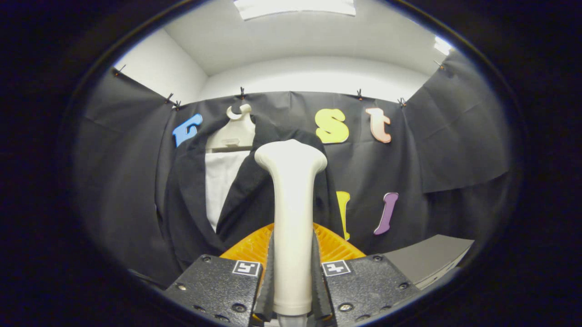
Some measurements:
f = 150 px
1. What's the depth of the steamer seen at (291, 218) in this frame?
113 mm
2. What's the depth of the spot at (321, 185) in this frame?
275 mm
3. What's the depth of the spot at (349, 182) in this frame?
703 mm
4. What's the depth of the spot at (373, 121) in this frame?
781 mm
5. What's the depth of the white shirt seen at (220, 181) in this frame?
268 mm
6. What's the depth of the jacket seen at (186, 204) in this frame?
214 mm
